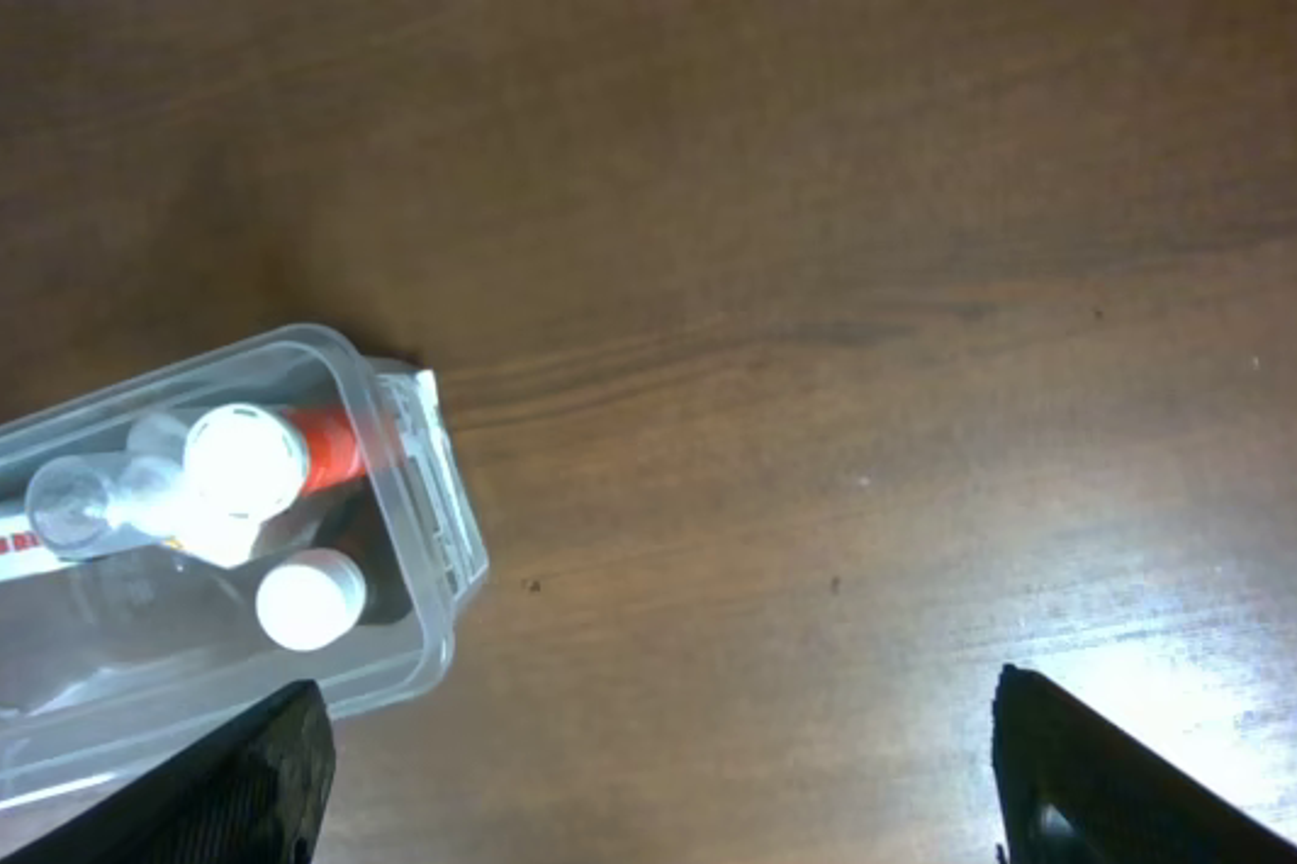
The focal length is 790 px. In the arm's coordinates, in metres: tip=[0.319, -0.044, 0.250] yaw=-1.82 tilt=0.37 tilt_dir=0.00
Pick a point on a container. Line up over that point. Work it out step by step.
Container: pixel (49, 677)
Where the gripper would land: (687, 472)
Offset right in the picture ≈ -0.320 m
Offset up in the picture ≈ -0.112 m
Picture right, in the arm's axes = (cos(yaw), sin(yaw)) = (cos(-1.82), sin(-1.82)) = (-0.247, -0.969)
Picture up, in the arm's axes = (-sin(yaw), cos(yaw)) = (0.969, -0.247)
Move = offset right × picture right + offset up × picture up = -0.320 × (-0.247, -0.969) + (-0.112) × (0.969, -0.247) = (-0.029, 0.338) m
New position = tip + move = (0.319, -0.044) + (-0.029, 0.338) = (0.290, 0.294) m
Length of the move = √((-0.029)² + 0.338²) = 0.339 m
Lined up before moving (within 0.02 m)? 0.339 ≥ 0.02, so no
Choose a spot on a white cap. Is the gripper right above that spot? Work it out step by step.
White cap: pixel (310, 599)
Where the gripper would land: (687, 472)
Offset right in the picture ≈ -0.118 m
Offset up in the picture ≈ -0.031 m
Picture right, in the arm's axes = (cos(yaw), sin(yaw)) = (cos(-1.82), sin(-1.82)) = (-0.247, -0.969)
Picture up, in the arm's axes = (-sin(yaw), cos(yaw)) = (0.969, -0.247)
Move = offset right × picture right + offset up × picture up = -0.118 × (-0.247, -0.969) + (-0.031) × (0.969, -0.247) = (-0.001, 0.122) m
New position = tip + move = (0.319, -0.044) + (-0.001, 0.122) = (0.318, 0.078) m
Length of the move = √((-0.001)² + 0.122²) = 0.122 m
Lined up (within 0.02 m)? 0.122 ≥ 0.02, so no
